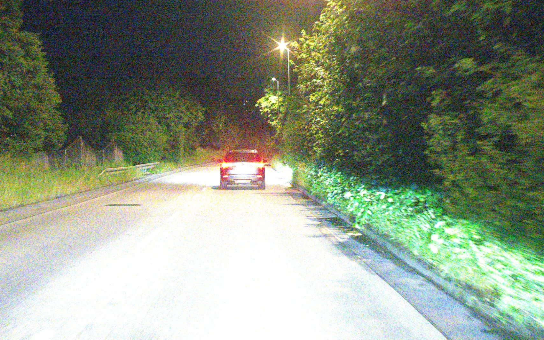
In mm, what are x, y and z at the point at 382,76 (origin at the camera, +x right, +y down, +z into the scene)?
(1641, -1380, 16293)

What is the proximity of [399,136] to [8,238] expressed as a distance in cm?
746

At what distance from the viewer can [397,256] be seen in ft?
52.9

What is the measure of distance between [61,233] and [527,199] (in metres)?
13.5

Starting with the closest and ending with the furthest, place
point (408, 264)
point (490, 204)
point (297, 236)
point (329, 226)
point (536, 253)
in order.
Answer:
1. point (536, 253)
2. point (490, 204)
3. point (408, 264)
4. point (297, 236)
5. point (329, 226)

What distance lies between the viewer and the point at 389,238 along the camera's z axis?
58.7ft

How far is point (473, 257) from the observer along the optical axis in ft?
32.4

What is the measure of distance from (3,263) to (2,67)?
14.5 m

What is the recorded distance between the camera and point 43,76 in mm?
31820

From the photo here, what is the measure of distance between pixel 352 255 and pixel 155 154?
5122cm

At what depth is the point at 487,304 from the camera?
1028cm

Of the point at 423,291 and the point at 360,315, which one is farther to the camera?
the point at 423,291

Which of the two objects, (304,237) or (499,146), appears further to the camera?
(304,237)

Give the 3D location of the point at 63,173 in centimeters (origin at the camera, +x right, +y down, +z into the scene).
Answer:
(-749, 14, 3919)

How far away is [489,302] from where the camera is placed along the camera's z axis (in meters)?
9.92

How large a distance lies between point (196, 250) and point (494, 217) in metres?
8.67

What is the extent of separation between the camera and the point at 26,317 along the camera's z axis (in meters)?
10.2

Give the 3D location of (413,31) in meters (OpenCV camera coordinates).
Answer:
(2.09, -2.05, 16.28)

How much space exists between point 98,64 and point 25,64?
48.1 metres

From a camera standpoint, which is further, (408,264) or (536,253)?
(408,264)

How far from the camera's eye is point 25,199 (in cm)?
2696

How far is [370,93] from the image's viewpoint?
1845 centimetres

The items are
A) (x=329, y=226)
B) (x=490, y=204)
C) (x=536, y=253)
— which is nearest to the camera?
(x=536, y=253)
